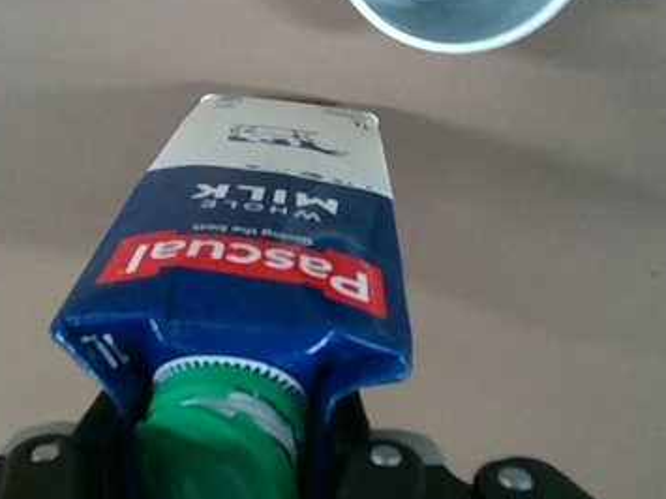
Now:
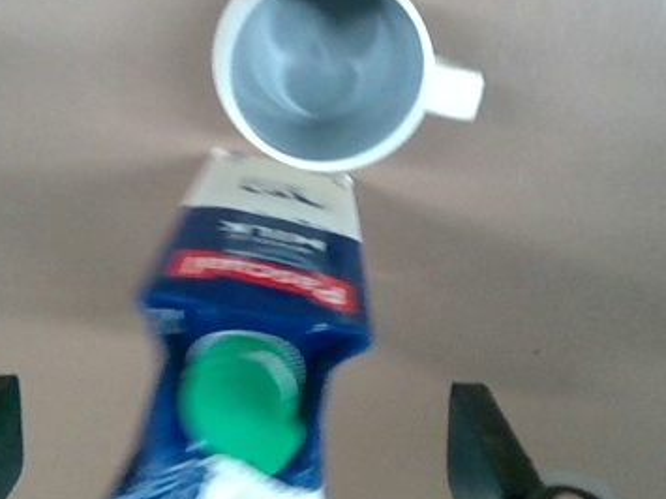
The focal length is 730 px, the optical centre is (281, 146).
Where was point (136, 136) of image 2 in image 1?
[208, 21]
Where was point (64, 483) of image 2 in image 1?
hidden
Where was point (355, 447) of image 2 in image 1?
[446, 368]
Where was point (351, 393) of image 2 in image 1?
[445, 310]
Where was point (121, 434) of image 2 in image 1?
hidden
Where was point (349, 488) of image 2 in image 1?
[438, 410]
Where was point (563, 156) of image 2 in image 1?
out of view
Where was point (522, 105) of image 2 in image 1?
out of view
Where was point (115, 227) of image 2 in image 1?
hidden
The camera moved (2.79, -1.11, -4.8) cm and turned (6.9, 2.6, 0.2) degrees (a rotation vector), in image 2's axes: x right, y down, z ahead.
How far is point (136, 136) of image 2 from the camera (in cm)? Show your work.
Match in image 1: (208, 21)
Lens distortion: small
Without the rotation = (208, 21) rotated by (-6.9, -2.6, -0.2) degrees = (175, 110)
Parallax in x = 175 − 136 = 39 px
Pixels from centre = 175 − 281 = -106 px
Depth = (focal length × move right − pixels from centre × move ahead) / parallax = (730 × 2.79 − (-106) × (-4.8)) / 39 = (2036.7 − 508.8) / 39 = 1527.9 / 39 = 39.2 cm
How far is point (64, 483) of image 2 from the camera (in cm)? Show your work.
Match in image 1: hidden, so can't triangulate
Depth by eye ≈ 43.4 cm
